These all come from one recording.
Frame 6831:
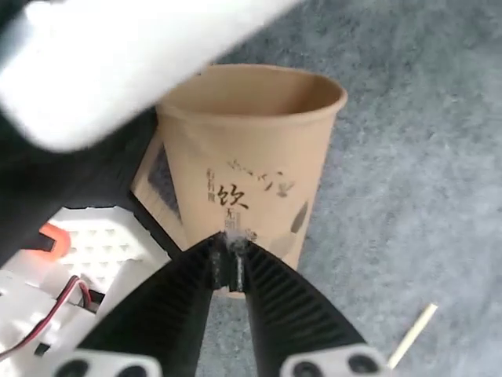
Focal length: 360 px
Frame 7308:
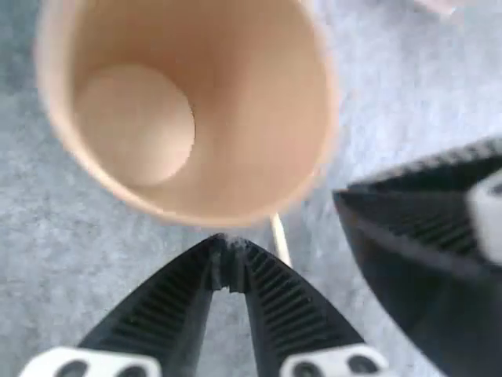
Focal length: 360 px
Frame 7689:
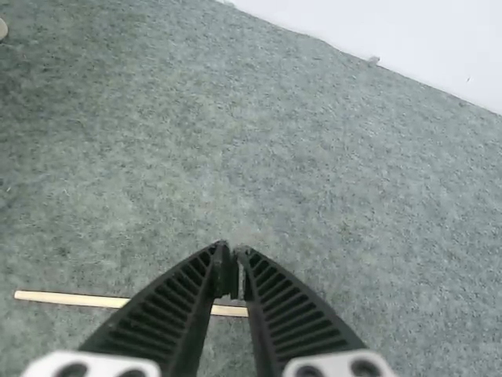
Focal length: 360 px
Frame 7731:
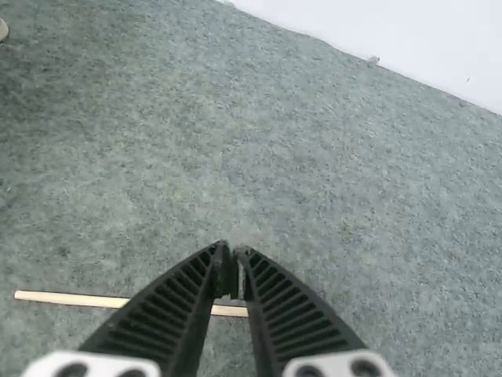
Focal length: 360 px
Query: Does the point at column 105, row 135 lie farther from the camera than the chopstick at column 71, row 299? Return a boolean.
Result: true
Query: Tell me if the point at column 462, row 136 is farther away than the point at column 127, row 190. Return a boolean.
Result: true
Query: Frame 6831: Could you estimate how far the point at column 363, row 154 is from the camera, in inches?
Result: 7.6 in
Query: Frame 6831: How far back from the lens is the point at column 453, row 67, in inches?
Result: 7.1 in
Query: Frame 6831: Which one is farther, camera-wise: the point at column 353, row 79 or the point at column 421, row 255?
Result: the point at column 421, row 255
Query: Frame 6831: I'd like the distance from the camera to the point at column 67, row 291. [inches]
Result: 7.7 in
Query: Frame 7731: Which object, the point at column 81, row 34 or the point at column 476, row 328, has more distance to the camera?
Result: the point at column 81, row 34
